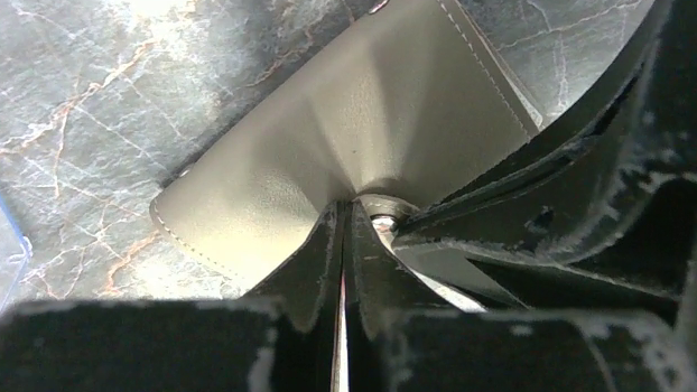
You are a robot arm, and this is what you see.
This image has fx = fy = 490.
How far away is the card holder seen at <360, 120> from the hand's fingertips? A rough figure will do. Say it as you would aloud.
=> Three centimetres.
